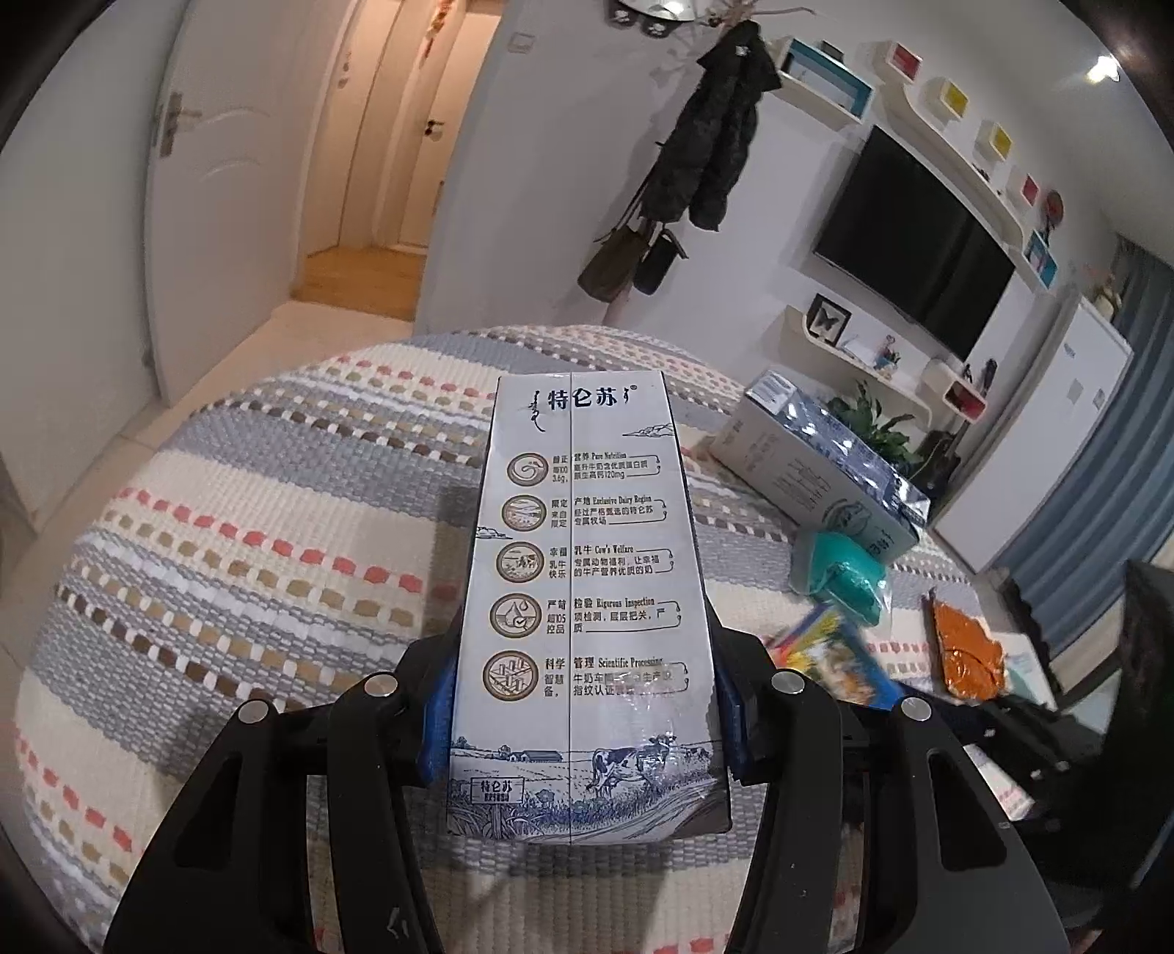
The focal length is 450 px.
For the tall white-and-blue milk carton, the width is 55 mm.
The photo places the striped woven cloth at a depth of 133 mm.
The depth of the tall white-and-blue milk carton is 98 mm.
